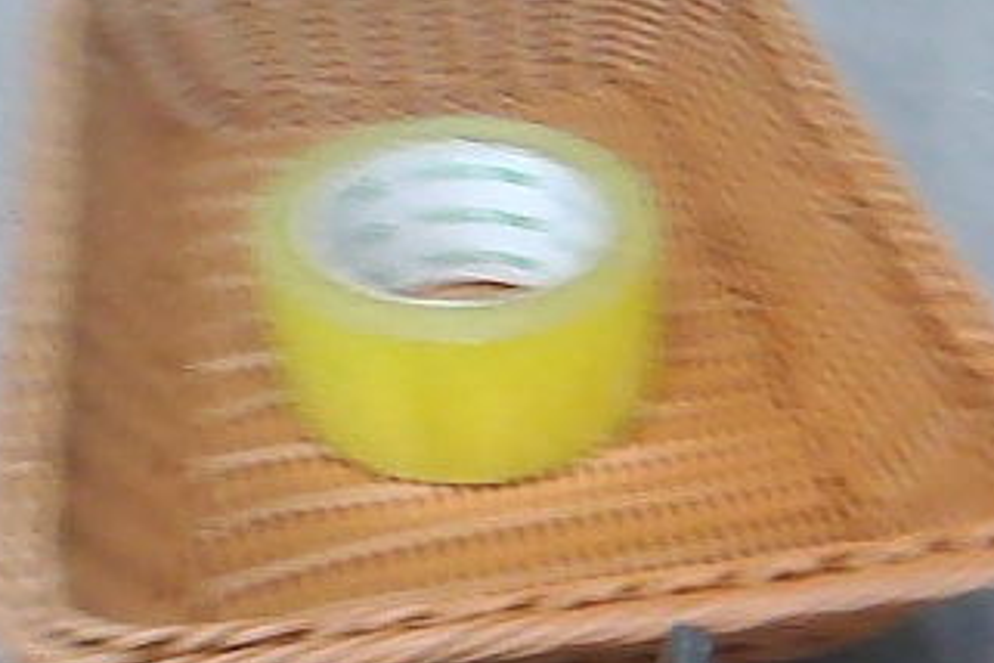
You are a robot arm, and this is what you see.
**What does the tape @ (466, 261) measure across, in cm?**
~10.2 centimeters.

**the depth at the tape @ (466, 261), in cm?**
~46.4 centimeters.

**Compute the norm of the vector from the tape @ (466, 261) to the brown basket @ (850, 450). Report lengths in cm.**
~13.5 centimeters.

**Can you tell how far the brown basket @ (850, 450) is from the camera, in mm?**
~415 millimeters.

